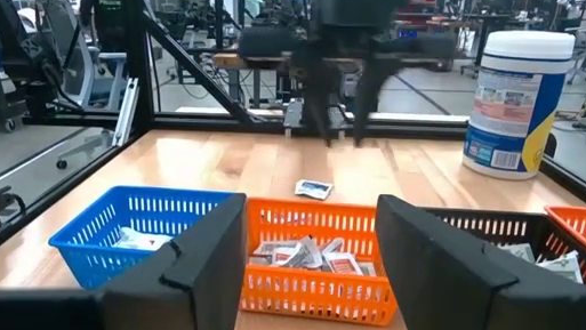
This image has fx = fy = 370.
**Work out how much farther the surface at (x=380, y=273) lies from the camera than the surface at (x=483, y=249) does. Give it in metres.**
From the viewpoint, the surface at (x=380, y=273) is farther than the surface at (x=483, y=249) by approximately 0.307 m.

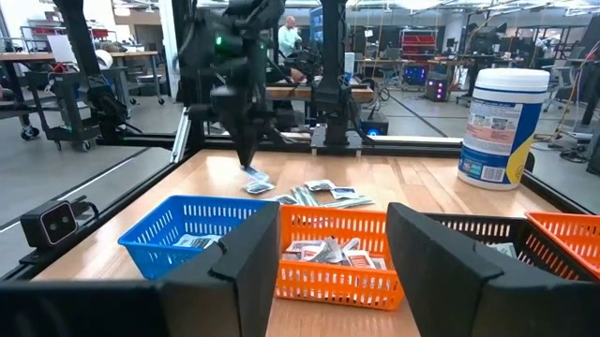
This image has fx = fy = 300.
**Work out how much farther the surface at (x=514, y=55) lies from the camera than the surface at (x=61, y=84) does. Give it in metres.**
From the viewpoint, the surface at (x=514, y=55) is farther than the surface at (x=61, y=84) by approximately 1.043 m.

